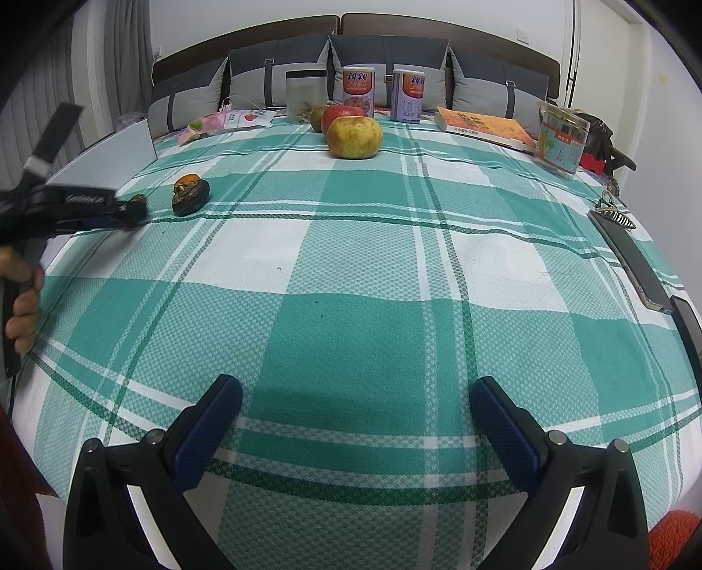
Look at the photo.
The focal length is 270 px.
Q: Is it the spot at pixel (537, 405) or the spot at pixel (457, 238) that's farther from the camera?
A: The spot at pixel (457, 238).
Q: Estimate the extra distance from the camera to the spot at pixel (335, 240) compared with the spot at pixel (345, 391). Use inches. Roughly is fine. Write numbers in words.
A: Three inches.
Q: How far into the scene is the spot at pixel (192, 371), counting from the camera? Use inches. Roughly is fine. Write numbers in words.
A: Four inches.
Q: How long would a straight line from the spot at pixel (348, 177) to the spot at pixel (438, 314) be? Use inches. Roughly is fine. Write numbers in words.
A: Seven inches.
Q: How far does the spot at pixel (438, 314) lie from the point of view of this shot? Use inches. Roughly is fine. Write numbers in words.
A: Five inches.
Q: I'd like the distance from the camera to the spot at pixel (348, 177). Use inches. Roughly is fine. Write numbers in words.
A: Ten inches.
